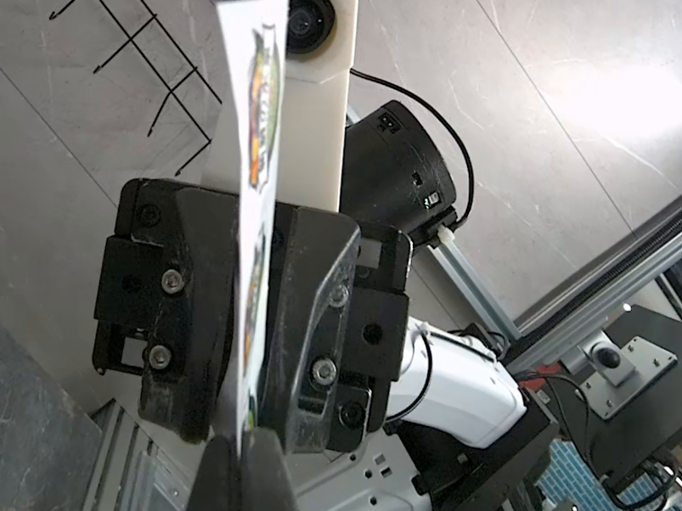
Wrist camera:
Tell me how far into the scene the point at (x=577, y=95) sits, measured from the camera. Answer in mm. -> Depth: 763 millimetres.
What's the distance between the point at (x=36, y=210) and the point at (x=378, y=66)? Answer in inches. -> I get 18.5 inches.
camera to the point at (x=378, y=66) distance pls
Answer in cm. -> Maybe 70.4 centimetres.
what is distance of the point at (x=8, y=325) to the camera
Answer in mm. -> I'd estimate 722 millimetres.
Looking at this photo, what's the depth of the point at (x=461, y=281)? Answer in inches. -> Close to 31.4 inches.
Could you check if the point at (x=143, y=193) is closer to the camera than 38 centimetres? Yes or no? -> Yes
